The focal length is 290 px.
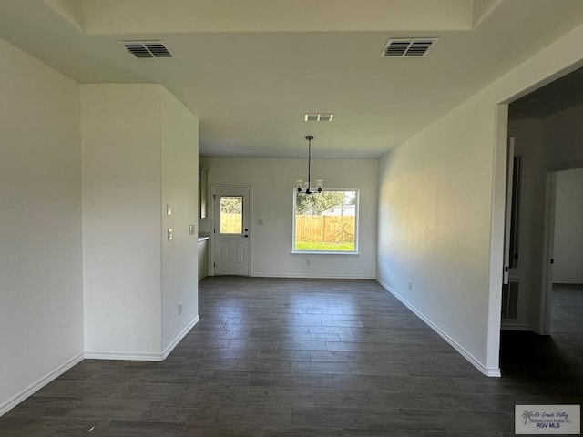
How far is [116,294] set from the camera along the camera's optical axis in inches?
114

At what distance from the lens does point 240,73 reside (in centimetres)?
252

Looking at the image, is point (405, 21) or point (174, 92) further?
point (174, 92)

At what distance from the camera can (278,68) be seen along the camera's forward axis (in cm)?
242

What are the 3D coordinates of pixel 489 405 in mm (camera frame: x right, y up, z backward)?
(1548, -1462, -2299)

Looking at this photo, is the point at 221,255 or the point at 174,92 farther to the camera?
the point at 221,255

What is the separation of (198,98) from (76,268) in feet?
6.79

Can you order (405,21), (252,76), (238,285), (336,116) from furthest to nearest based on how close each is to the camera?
(238,285) → (336,116) → (252,76) → (405,21)

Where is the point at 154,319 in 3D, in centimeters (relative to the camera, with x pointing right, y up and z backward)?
(-136, -100, -292)

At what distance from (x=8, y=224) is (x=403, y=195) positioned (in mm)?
4895

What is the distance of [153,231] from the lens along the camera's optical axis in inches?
113

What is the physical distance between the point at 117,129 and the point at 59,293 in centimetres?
160

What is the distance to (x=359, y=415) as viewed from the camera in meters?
2.18

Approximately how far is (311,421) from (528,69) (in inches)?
122

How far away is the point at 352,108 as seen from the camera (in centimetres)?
336

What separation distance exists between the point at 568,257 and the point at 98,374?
28.6 feet

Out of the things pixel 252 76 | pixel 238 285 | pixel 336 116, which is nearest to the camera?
pixel 252 76

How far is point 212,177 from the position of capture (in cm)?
671

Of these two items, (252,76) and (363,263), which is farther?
(363,263)

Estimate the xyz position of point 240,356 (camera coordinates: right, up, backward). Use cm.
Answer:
(-52, -142, -303)

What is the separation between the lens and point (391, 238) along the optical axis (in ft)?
18.4

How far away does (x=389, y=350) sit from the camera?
3.22 metres

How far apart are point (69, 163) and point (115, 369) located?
1967mm
